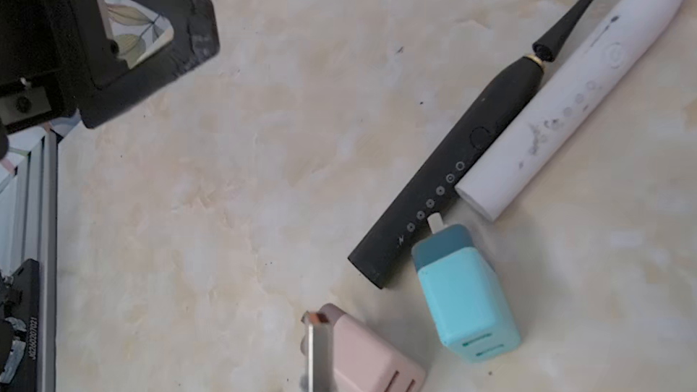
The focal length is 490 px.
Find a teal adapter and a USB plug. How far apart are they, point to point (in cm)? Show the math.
Teal adapter: at (465, 299), depth ≈ 18.8 cm
USB plug: at (317, 360), depth ≈ 9.0 cm
Gap across the image ≈ 5.8 cm
Depth gap = 18.8 - 9.0 = 9.8 cm
Distance = √(gap across the image² + depth gap²) = √(5.8² + 9.8²) = 11.4 cm
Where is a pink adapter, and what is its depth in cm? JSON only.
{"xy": [371, 360], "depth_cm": 20.1}
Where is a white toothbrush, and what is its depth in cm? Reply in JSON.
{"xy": [577, 96], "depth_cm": 22.1}
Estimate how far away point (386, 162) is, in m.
0.291
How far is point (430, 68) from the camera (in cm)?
30.1
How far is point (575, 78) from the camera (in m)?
0.222
